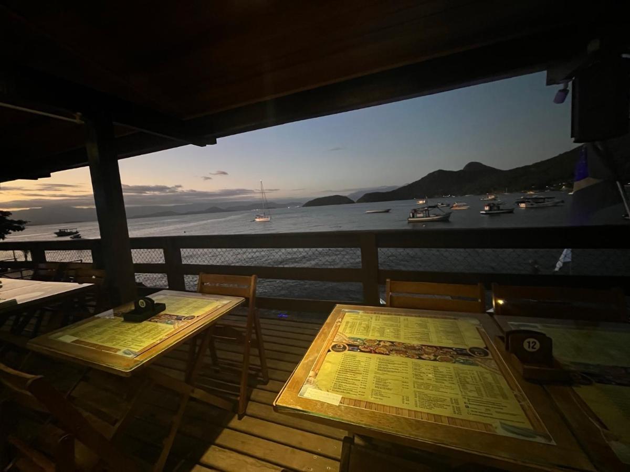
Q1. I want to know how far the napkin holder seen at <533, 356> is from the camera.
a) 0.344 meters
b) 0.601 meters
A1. b

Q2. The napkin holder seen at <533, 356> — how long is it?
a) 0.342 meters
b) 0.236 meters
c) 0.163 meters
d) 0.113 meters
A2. c

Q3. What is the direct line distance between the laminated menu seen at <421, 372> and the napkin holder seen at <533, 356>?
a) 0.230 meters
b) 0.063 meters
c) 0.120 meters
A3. a

